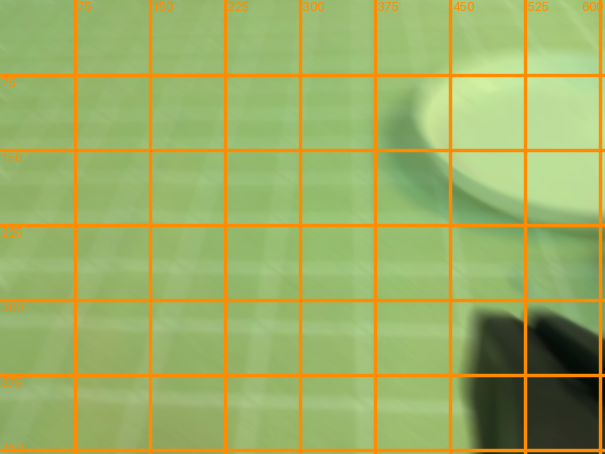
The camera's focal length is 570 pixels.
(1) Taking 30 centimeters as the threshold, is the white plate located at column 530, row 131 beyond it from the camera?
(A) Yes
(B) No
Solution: (A) Yes
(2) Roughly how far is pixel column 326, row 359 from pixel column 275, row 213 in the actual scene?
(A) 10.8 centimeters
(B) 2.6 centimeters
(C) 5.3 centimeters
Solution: (A) 10.8 centimeters
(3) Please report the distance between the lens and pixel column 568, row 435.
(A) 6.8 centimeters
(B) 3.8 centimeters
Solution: (A) 6.8 centimeters
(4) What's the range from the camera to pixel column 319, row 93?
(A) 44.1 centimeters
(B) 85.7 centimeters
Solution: (A) 44.1 centimeters
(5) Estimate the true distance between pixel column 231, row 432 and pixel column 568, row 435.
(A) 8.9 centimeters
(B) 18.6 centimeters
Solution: (B) 18.6 centimeters
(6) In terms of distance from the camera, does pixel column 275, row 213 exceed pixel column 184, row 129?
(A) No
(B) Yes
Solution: (A) No
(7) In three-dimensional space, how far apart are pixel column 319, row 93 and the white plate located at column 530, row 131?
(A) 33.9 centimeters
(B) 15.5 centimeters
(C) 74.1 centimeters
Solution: (B) 15.5 centimeters
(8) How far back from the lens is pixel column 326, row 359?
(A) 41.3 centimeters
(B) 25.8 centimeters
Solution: (B) 25.8 centimeters
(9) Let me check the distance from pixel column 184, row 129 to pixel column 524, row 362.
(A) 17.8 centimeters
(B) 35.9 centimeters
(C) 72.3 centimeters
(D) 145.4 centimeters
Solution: (B) 35.9 centimeters
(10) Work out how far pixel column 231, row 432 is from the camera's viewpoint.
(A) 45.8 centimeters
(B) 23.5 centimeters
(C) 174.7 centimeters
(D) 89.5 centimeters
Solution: (B) 23.5 centimeters
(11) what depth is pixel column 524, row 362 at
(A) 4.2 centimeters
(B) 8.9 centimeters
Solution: (B) 8.9 centimeters
